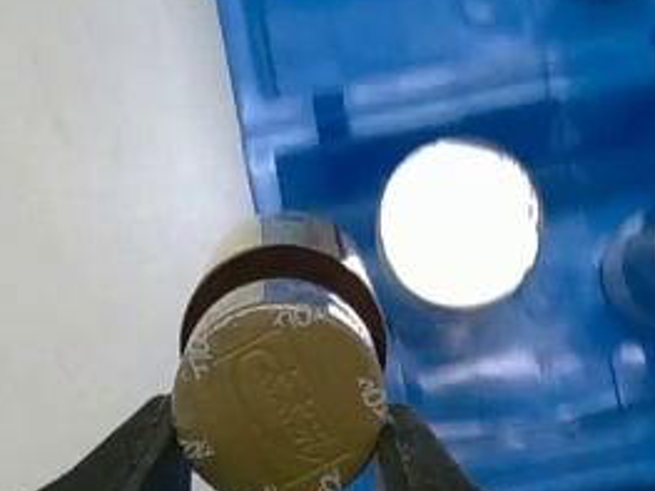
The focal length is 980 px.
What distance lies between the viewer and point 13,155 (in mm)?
513

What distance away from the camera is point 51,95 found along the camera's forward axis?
0.518 m

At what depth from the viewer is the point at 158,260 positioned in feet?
1.641

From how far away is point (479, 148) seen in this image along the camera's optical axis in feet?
1.137

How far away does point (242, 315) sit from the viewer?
0.419 feet

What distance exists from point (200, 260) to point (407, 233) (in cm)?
18.1

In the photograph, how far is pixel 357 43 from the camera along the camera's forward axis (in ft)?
1.682

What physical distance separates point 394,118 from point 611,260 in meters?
0.145

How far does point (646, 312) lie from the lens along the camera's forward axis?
444 mm

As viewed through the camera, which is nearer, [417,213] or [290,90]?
[417,213]

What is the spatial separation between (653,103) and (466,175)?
0.396 ft

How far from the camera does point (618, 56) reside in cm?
39.2

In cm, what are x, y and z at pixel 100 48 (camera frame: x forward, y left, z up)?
(52.1, 11.9, 10.3)

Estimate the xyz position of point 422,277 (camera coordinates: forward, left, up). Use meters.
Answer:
(0.341, -0.033, -0.012)

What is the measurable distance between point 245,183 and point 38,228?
0.360 ft

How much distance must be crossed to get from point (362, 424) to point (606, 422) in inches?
14.48

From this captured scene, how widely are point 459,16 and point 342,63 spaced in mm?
65

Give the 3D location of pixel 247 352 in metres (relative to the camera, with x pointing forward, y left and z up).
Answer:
(0.127, 0.010, -0.014)

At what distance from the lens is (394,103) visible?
39.5cm
